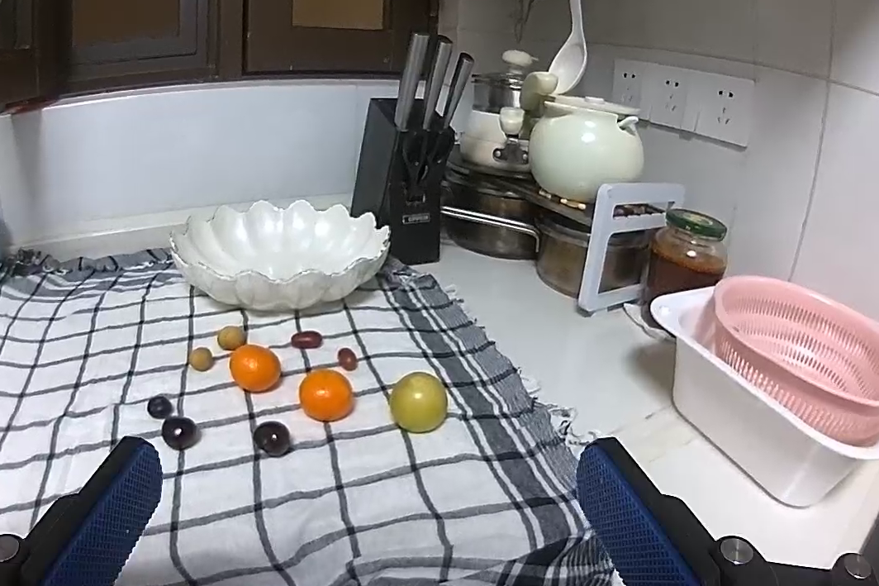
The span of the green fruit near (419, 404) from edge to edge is five centimetres.
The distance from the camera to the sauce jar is fifty-two centimetres.
